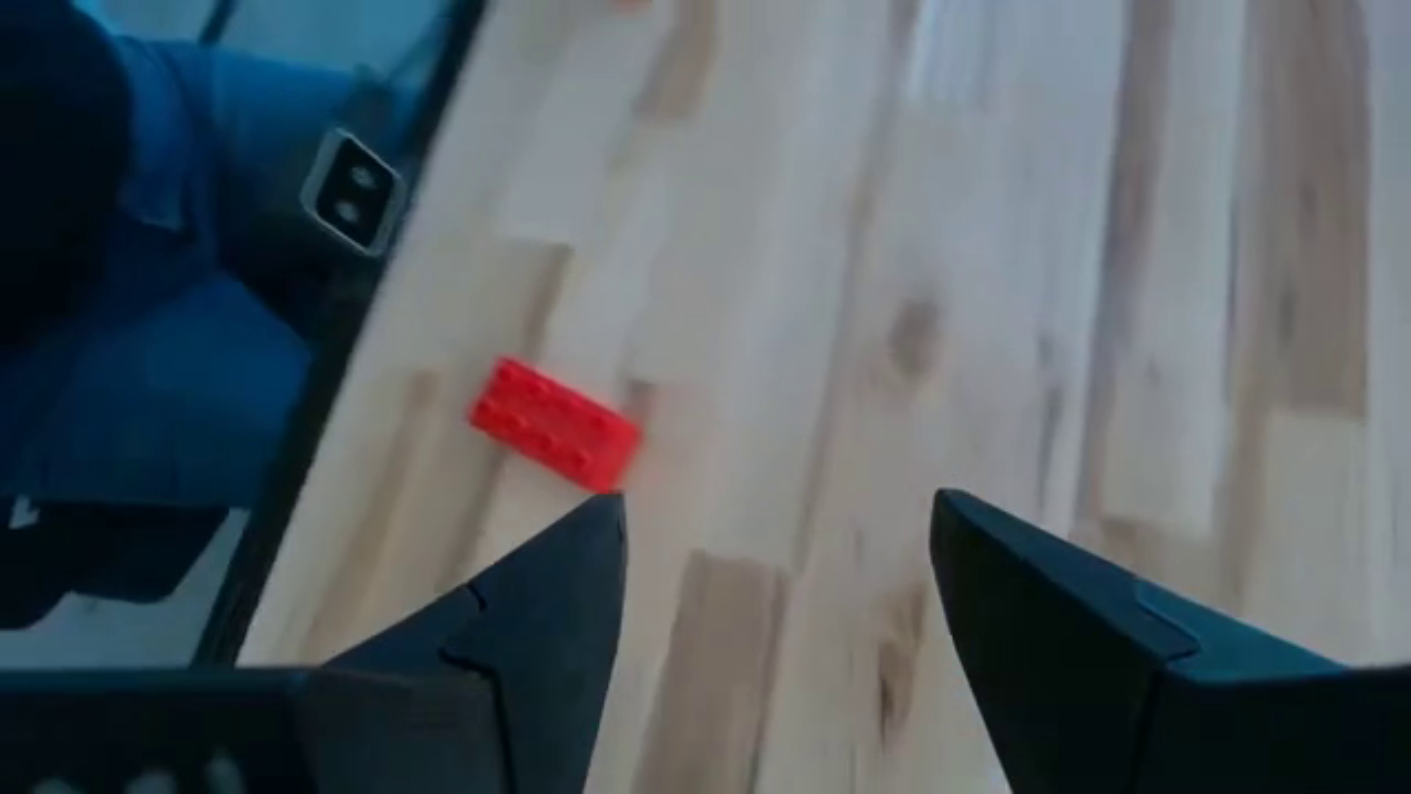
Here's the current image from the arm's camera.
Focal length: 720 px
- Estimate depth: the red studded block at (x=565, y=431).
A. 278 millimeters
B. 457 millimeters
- A
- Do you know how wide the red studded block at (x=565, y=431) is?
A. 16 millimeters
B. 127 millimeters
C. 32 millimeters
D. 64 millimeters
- C
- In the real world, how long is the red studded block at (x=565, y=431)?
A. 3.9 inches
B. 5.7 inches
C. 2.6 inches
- C
